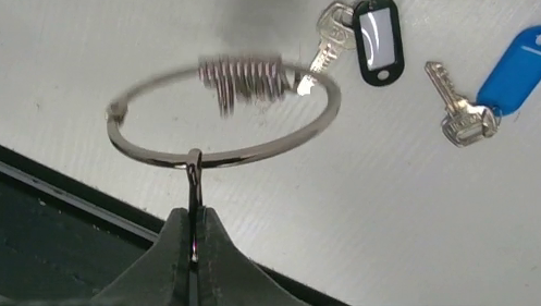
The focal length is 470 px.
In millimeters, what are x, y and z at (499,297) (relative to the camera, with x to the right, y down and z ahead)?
(147, 95, 332)

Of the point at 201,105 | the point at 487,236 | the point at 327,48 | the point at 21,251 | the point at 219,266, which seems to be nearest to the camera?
the point at 219,266

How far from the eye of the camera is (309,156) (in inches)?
11.41

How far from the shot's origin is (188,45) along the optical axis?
0.852ft

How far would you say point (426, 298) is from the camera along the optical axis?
339 millimetres

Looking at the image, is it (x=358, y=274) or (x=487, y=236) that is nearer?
(x=487, y=236)

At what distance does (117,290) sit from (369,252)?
262 millimetres

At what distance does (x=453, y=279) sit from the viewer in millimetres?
328

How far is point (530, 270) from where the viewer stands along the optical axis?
12.51 inches

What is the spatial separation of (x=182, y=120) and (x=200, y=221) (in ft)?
0.55

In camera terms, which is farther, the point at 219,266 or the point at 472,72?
the point at 472,72

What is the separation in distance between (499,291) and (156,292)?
30.7 cm

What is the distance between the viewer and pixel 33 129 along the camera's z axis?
29.6 cm

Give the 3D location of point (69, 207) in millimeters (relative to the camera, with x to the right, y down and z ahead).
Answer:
(-153, 42, 338)

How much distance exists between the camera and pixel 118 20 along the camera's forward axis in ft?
0.84

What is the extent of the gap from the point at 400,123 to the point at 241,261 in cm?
19.7

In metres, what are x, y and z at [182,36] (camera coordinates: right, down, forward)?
(-0.050, -0.065, 0.258)

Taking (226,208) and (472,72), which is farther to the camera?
(226,208)

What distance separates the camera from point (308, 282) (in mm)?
342

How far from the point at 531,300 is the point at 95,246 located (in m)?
0.30

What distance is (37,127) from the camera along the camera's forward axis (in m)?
0.29

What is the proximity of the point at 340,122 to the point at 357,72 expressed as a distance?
3.1 centimetres

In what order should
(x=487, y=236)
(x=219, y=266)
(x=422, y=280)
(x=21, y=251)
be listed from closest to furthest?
1. (x=219, y=266)
2. (x=487, y=236)
3. (x=422, y=280)
4. (x=21, y=251)
